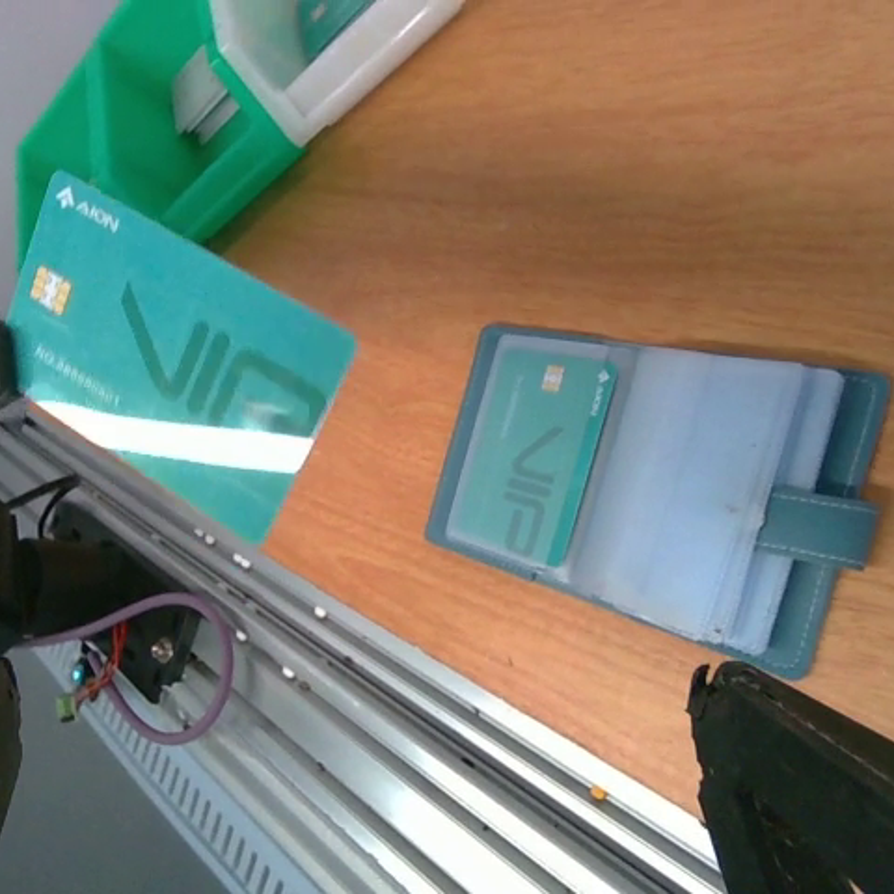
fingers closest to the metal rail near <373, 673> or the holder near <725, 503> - the holder
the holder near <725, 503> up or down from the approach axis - down
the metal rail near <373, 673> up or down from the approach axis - down
